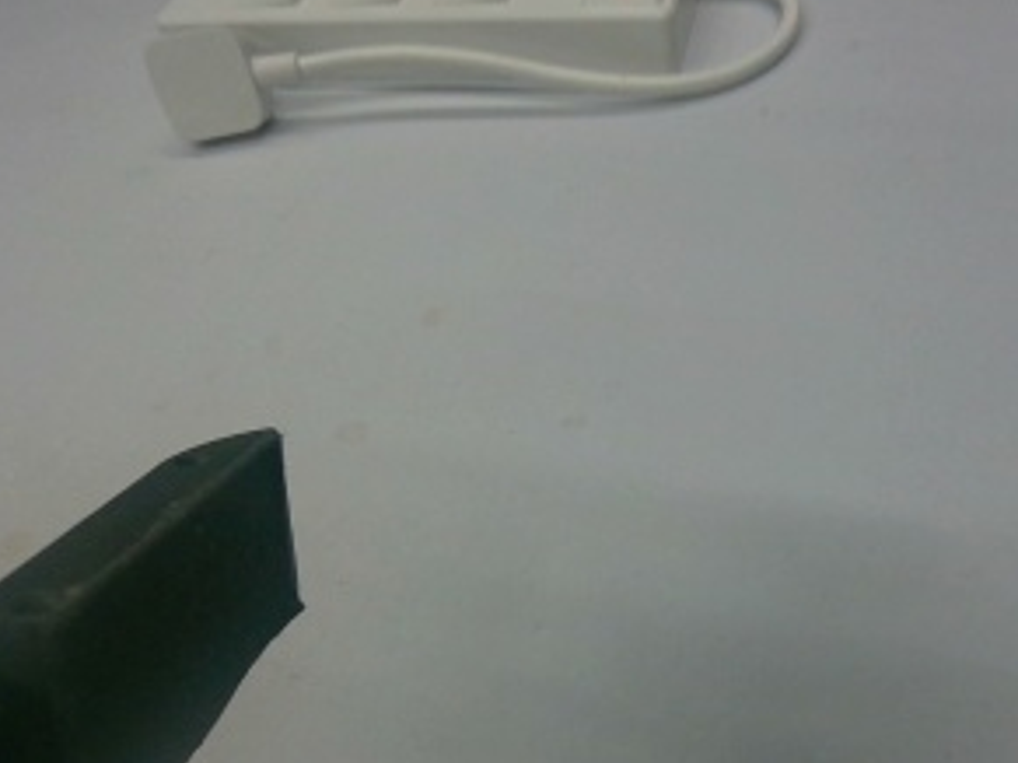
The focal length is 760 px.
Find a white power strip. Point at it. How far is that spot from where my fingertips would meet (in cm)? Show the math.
Where the fingertips would meet: pixel (646, 449), depth ≈ 11.2 cm
White power strip: pixel (589, 40), depth ≈ 27.1 cm
Ahead = object depth - fingertip depth = 27.1 - 11.2 = 15.9 cm
Right of the fingertips ≈ -0.8 cm
Down from the fingertips ≈ -13.7 cm
Distance = √(ahead² + right² + down²) = √(15.9² + (-0.8)² + (-13.7)²) = 21.0 cm
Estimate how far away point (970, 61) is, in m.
0.27
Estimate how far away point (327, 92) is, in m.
0.31
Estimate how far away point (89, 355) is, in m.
0.23
